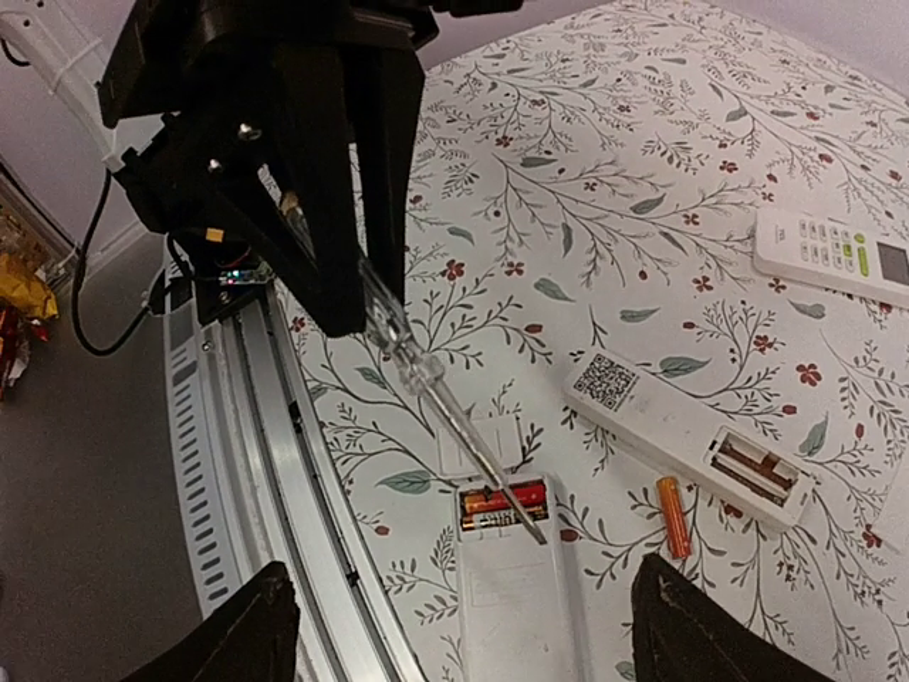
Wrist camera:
From the camera's view, which side of the white remote control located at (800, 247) faces away from the red-orange battery located at (477, 503), left or right, so a sideways reach there won't hit the red-orange battery located at (477, 503)?

right

Should a rope on the white remote control be pulled leftwards to centre it in the frame?

yes

If objects are stored in an array ordered by image column, with index 0 at the left, which gets the last index: the orange battery located at (668, 486) or the red-orange battery located at (477, 503)?

the orange battery

